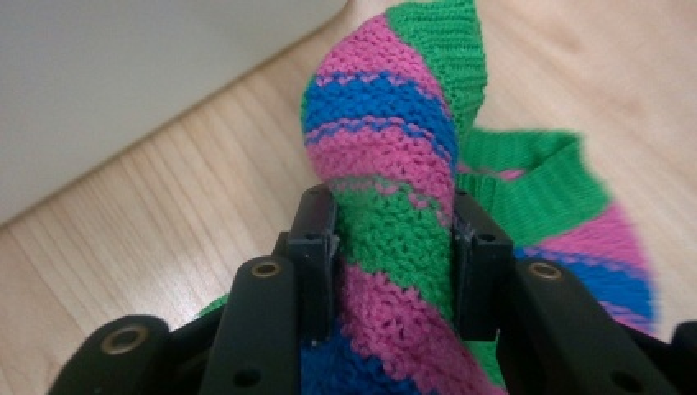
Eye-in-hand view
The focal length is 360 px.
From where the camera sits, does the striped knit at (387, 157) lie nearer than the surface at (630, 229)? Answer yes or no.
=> yes
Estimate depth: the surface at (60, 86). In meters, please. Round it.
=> 0.10 m
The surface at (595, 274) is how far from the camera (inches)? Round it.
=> 5 in
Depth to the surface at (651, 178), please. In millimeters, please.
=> 149 mm
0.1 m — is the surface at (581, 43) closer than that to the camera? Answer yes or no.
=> no
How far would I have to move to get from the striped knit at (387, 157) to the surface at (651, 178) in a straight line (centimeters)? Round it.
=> 13 cm
